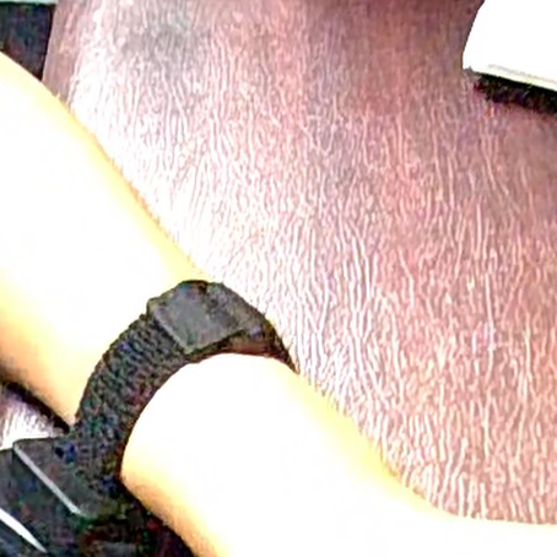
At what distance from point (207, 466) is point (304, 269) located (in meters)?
0.123

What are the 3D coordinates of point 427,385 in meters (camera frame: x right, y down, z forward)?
(0.047, 0.034, 0.308)

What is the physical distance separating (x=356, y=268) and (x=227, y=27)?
123mm

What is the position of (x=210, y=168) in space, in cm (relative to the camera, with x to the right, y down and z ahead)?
(-2.5, -4.0, 35.5)

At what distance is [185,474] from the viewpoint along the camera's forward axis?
22.1 cm

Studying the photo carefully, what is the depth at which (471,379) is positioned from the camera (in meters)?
0.310

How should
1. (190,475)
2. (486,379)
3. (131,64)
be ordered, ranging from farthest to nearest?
(131,64)
(486,379)
(190,475)

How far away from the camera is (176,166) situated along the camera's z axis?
1.171 ft

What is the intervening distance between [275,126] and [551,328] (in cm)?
12.6

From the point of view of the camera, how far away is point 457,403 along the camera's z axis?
30.5 centimetres

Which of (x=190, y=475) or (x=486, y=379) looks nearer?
(x=190, y=475)

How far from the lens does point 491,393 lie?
1.006ft

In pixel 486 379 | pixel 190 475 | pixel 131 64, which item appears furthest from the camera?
pixel 131 64

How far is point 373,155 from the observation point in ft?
1.182

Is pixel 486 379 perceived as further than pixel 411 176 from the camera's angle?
No

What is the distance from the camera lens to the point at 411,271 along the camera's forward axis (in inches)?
13.07

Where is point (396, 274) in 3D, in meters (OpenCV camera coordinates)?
(0.040, -0.002, 0.332)

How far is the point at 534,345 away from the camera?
31.8 cm

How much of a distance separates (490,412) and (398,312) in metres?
0.045

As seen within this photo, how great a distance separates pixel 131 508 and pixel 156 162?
15.2cm

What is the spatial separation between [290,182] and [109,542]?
15.6cm

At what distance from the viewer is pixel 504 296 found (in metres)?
0.328

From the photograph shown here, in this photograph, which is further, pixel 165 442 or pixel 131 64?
pixel 131 64
